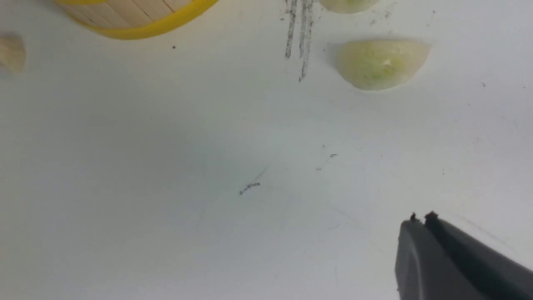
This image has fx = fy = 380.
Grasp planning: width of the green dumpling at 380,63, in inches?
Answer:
1.2
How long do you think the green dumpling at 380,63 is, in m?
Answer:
0.054
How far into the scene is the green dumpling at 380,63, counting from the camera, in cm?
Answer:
22.8
